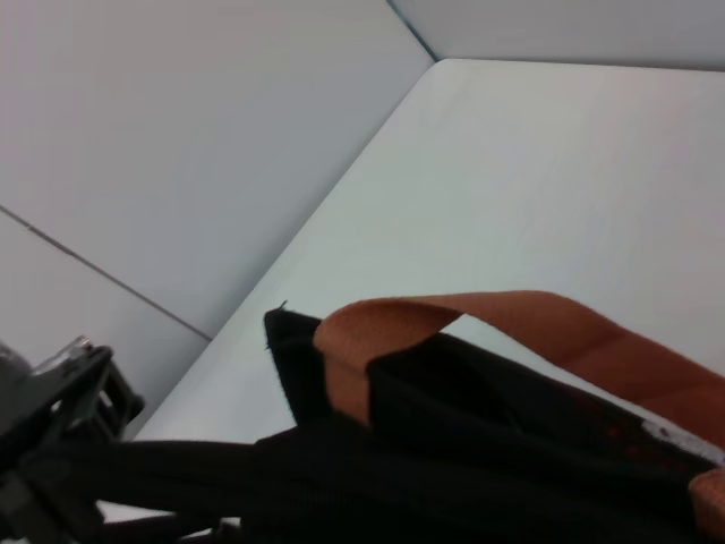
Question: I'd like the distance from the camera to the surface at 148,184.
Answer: 0.70 meters.

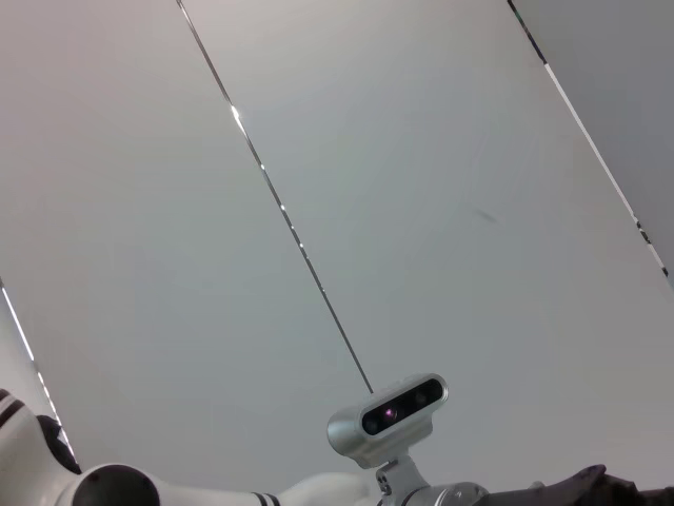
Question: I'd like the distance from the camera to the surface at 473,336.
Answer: 0.84 meters.

